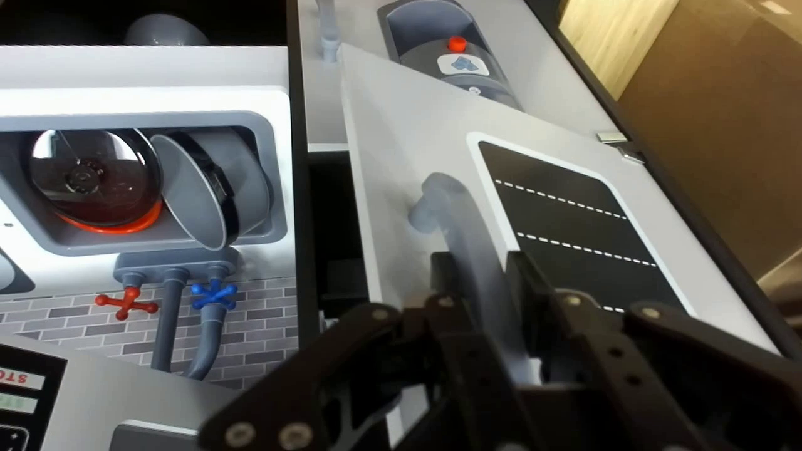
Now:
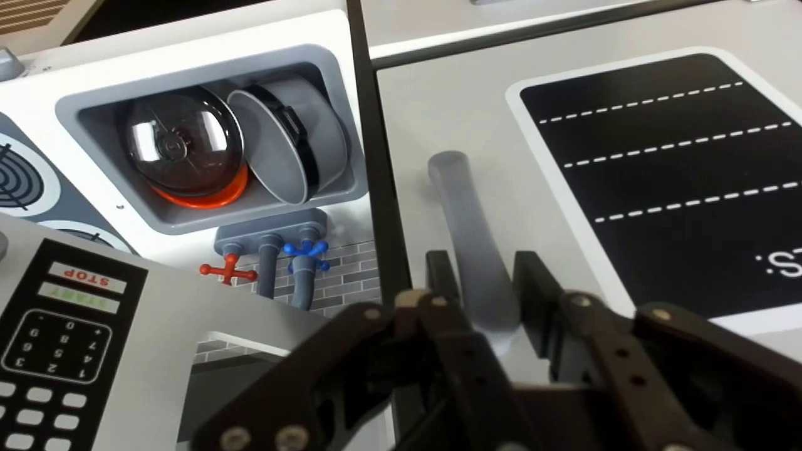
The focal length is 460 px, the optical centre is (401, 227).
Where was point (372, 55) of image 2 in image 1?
[308, 149]
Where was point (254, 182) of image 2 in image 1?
[167, 215]
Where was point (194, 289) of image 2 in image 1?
[109, 374]
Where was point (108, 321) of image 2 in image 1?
[24, 422]
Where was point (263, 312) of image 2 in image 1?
[175, 391]
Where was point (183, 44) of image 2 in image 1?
[112, 89]
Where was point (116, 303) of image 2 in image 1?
[34, 401]
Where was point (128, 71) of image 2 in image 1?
[45, 104]
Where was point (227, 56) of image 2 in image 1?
[159, 109]
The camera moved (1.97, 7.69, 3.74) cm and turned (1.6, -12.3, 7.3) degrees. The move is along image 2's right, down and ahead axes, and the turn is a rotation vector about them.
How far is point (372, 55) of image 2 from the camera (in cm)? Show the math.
Same point in image 1: (308, 149)
Lens distortion: small
With the camera's turn undone = (308, 149) rotated by (-1.6, 12.3, -7.3) degrees = (400, 170)
Disparity in y = 170 - 55 = 115 px
Pixels from centre = 170 - 227 = -57 px
Depth = (focal length * move down - pixels from centre * move ahead) / disparity = (460 * 7.69 - (-57) * 3.74) / 115 = (3537.4 - (-213.18)) / 115 = 3750.58 / 115 = 32.6 cm
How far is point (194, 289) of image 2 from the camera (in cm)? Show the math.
Same point in image 1: (109, 374)
Lens distortion: small
With the camera's turn undone = (109, 374) rotated by (-1.6, 12.3, -7.3) degrees = (249, 400)
Disparity in y = 400 - 289 = 111 px
Pixels from centre = 400 - 227 = 173 px
Depth = (focal length * move down - pixels from centre * move ahead) / disparity = (460 * 7.69 - 173 * 3.74) / 111 = (3537.4 - 647.02) / 111 = 2890.38 / 111 = 26.0 cm
